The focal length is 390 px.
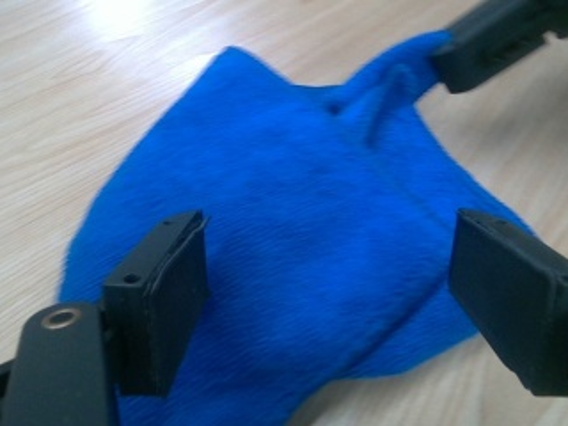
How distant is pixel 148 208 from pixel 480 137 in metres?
0.167

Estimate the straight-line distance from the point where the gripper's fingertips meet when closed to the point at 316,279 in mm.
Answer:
15

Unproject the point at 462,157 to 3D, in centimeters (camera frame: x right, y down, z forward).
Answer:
(8.8, -2.7, 18.8)

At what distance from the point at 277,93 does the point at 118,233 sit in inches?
3.30

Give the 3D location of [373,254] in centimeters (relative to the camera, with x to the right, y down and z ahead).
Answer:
(2.9, 1.4, 12.5)

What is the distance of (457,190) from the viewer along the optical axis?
0.150 m

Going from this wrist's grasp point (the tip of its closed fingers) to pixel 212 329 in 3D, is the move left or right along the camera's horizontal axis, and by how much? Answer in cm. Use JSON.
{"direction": "left", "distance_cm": 3.0}

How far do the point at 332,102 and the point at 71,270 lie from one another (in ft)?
0.382

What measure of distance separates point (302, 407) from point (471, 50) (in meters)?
0.150

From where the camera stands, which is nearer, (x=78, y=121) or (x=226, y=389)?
(x=226, y=389)

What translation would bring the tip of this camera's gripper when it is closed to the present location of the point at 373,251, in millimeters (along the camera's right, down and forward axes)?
(18, 5, 12)

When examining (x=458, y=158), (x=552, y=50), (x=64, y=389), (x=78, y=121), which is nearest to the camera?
(x=64, y=389)

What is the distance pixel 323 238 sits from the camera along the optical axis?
0.127 metres

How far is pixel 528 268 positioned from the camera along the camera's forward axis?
2.76 inches

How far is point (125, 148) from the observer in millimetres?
197

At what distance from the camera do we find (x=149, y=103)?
0.712ft

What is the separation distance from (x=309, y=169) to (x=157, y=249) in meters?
0.074

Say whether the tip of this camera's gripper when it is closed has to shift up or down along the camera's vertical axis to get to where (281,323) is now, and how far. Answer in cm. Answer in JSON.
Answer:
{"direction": "down", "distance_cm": 2.5}

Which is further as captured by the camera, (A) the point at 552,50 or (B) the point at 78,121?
(A) the point at 552,50

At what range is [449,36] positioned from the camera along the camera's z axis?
0.521ft

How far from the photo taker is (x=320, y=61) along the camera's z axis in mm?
237

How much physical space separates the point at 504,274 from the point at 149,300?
6.8 cm

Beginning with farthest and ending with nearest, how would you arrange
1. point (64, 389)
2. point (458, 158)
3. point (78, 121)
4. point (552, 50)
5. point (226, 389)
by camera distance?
1. point (552, 50)
2. point (78, 121)
3. point (458, 158)
4. point (226, 389)
5. point (64, 389)

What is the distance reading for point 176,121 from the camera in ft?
0.497

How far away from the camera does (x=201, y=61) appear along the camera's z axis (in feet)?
0.786

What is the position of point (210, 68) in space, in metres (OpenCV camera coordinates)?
(-0.032, -0.062, 0.166)

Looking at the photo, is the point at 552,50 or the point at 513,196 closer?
the point at 513,196
